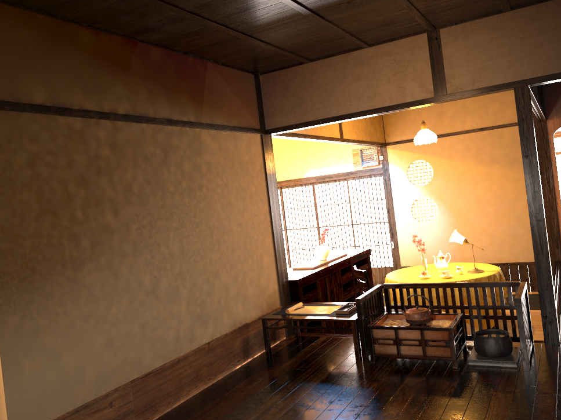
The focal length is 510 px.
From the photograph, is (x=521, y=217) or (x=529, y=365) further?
(x=521, y=217)

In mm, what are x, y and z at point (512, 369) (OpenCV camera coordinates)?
(1598, 1102, 3586)

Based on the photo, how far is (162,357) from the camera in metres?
3.59

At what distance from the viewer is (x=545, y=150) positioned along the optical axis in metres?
7.33

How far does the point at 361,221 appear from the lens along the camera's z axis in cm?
1070

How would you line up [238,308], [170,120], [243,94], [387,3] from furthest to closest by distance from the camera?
[243,94], [238,308], [170,120], [387,3]

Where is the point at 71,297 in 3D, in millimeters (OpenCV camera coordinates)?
(-1210, 505, 2984)

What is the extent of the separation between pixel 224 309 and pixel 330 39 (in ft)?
7.81

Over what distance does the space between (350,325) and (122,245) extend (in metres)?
3.63

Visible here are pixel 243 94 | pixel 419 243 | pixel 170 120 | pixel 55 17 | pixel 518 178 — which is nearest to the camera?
pixel 55 17

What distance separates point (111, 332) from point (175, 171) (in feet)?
4.16

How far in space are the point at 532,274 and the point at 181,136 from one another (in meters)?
5.90

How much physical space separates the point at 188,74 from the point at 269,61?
2.82 feet

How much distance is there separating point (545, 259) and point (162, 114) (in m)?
3.11

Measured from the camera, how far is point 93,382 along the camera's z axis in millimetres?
3073

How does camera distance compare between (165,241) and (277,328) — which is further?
(277,328)

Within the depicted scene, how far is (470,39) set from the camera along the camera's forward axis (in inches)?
161

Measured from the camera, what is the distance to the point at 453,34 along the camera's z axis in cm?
415

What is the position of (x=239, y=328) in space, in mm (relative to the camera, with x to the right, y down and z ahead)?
(-349, 1006, 4389)

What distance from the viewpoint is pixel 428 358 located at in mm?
3794

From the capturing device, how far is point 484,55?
13.3ft

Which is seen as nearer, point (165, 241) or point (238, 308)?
point (165, 241)

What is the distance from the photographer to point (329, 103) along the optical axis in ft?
15.5
